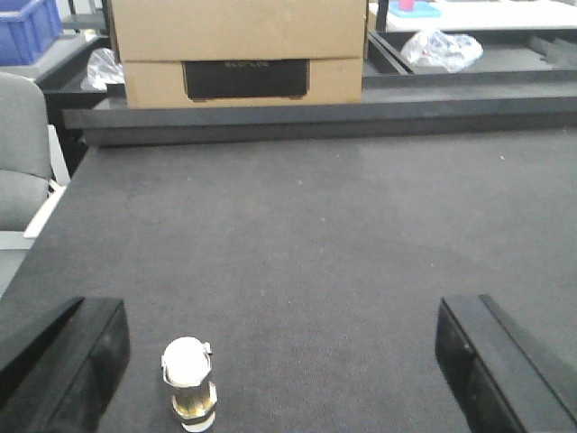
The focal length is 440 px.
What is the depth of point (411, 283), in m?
0.566
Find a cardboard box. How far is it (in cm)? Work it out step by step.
Pixel: (239, 46)
Edges: (117, 54), (362, 54)
Apparent size = 362 - 117 = 245 px
Physical size ≈ 45.1 cm
Distance = focal length · physical size / apparent size = 440 · 45.1 / 245 = 81.0 cm
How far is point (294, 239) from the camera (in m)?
0.640
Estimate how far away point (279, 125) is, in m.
0.881
